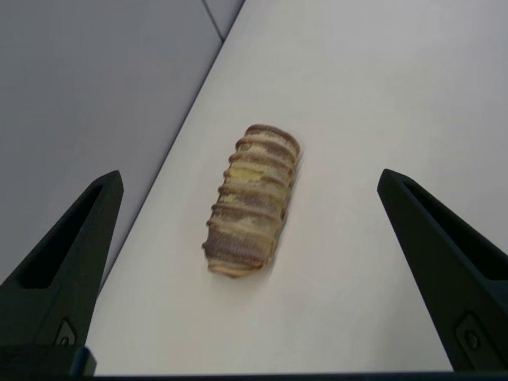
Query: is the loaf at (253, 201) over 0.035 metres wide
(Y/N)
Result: Y
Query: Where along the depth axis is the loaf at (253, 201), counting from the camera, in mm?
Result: approximately 304 millimetres
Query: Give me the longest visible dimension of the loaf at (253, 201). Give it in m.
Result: approximately 0.146 metres
